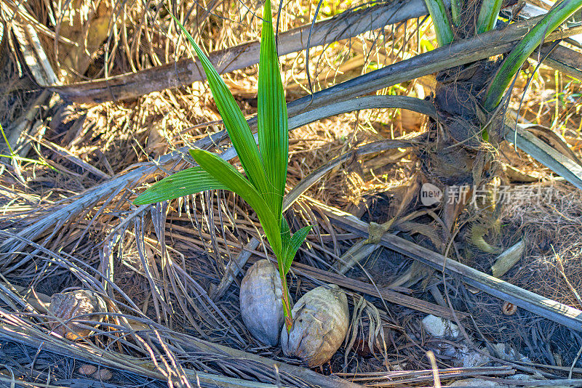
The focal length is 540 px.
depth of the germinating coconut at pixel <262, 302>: 4.8 ft
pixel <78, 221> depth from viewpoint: 5.5 ft
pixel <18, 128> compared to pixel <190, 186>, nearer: Pixel <190, 186>
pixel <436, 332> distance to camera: 5.1 ft
